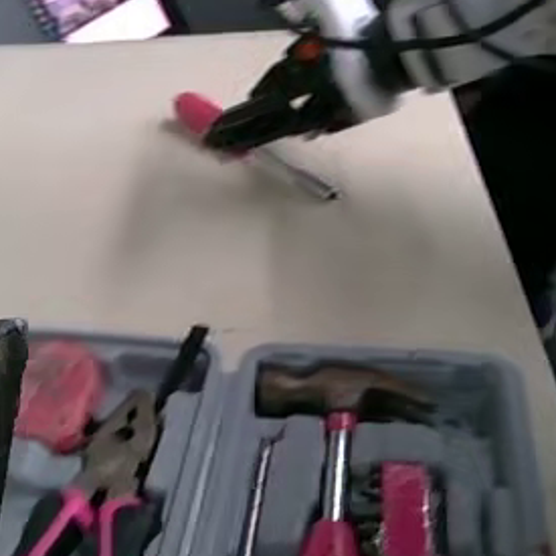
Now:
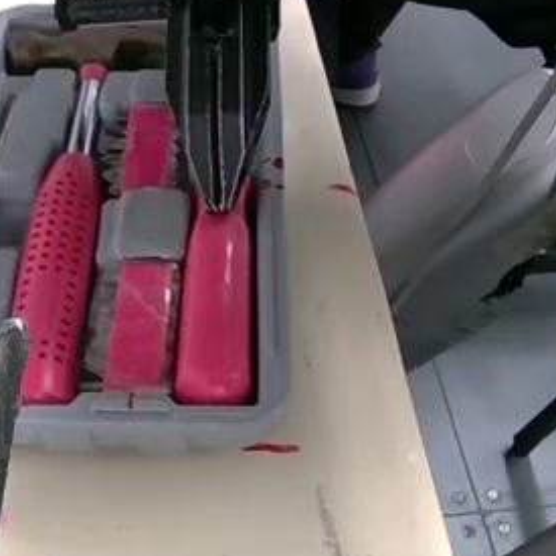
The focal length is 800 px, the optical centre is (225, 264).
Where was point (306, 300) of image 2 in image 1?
out of view
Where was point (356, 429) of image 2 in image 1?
out of view
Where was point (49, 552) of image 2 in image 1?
out of view
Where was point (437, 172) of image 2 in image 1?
out of view
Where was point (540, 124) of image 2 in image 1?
out of view
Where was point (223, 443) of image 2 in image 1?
out of view
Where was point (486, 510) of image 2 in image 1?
out of view
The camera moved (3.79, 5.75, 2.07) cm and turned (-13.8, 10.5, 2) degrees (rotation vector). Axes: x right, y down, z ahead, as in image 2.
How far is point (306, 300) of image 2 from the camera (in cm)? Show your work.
In image 1: out of view, so can't triangulate
Estimated depth ≈ 24.9 cm
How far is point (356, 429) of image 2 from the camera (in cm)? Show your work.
In image 1: out of view, so can't triangulate
Estimated depth ≈ 22.1 cm
